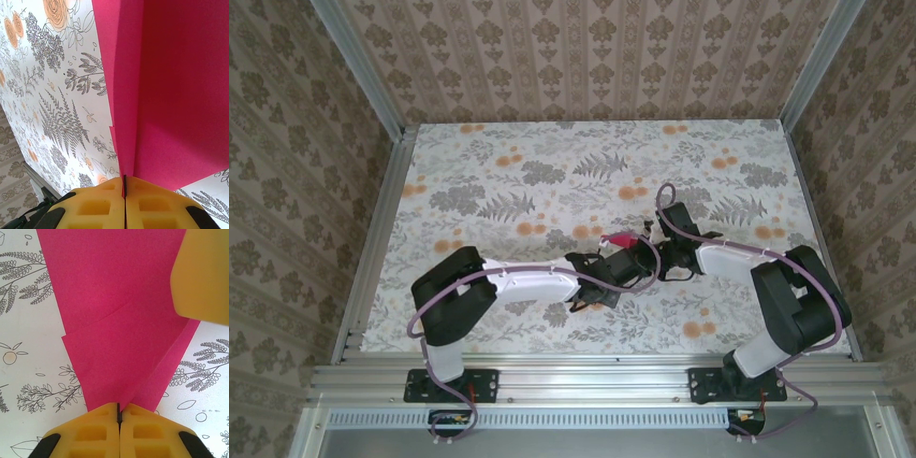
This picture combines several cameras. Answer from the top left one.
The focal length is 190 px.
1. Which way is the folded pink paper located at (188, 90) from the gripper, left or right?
right
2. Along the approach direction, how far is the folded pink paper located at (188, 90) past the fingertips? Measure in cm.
1.8
